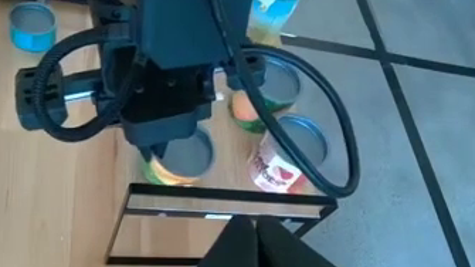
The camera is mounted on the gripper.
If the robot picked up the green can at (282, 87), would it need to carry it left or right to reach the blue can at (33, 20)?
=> left
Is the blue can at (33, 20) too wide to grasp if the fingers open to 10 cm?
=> no
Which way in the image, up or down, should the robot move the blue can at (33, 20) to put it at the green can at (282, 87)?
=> down
